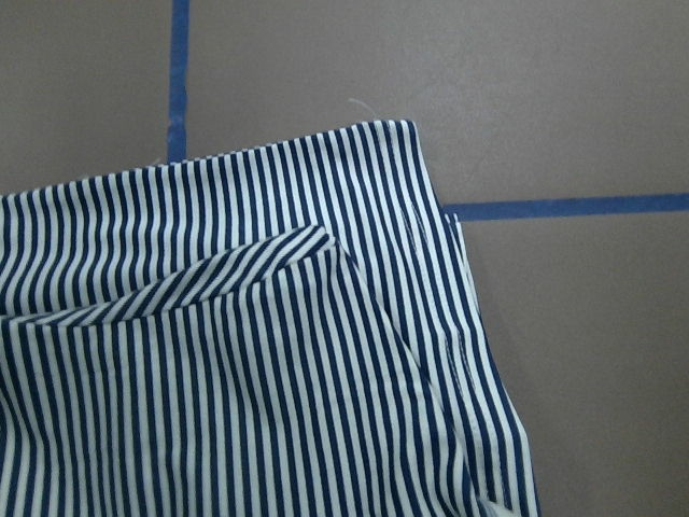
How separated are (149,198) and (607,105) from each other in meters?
0.251

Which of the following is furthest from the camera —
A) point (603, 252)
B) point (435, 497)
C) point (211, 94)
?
point (211, 94)

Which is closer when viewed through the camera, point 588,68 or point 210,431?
point 210,431

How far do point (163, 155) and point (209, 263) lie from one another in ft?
0.240

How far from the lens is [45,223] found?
246mm

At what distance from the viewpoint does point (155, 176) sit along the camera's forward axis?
0.821 ft

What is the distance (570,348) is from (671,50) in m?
0.191

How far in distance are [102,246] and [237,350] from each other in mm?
86

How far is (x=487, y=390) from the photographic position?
219 mm

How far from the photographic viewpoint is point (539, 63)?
283 millimetres

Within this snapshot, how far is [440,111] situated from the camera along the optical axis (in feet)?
0.893

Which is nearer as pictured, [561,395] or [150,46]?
[561,395]

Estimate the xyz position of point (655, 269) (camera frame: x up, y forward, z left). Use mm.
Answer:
(-6, 249, -155)

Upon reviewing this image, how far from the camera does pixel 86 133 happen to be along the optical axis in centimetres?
26.4

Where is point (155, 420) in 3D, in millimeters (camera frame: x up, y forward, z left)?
(-72, 217, 83)

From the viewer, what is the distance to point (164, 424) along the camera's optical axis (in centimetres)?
21.7

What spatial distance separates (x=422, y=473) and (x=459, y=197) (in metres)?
0.133

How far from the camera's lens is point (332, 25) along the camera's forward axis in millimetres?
288

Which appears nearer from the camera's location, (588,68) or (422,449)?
(422,449)

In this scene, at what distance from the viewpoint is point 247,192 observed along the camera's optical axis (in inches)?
9.89

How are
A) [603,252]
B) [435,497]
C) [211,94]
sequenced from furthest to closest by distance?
[211,94]
[603,252]
[435,497]

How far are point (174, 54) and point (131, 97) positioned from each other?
3.5 centimetres

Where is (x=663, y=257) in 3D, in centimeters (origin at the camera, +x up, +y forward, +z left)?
(-0.1, 25.1, -16.1)
